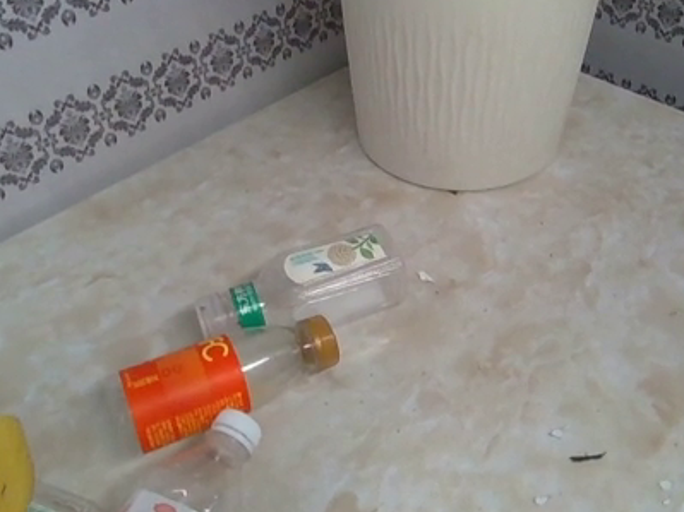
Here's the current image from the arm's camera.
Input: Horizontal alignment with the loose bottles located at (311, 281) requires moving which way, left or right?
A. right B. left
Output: B
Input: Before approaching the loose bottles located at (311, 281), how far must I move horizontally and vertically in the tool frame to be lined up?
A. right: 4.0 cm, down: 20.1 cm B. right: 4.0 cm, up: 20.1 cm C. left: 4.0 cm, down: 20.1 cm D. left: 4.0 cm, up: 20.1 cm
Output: C
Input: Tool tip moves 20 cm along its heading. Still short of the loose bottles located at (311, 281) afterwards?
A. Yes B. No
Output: A
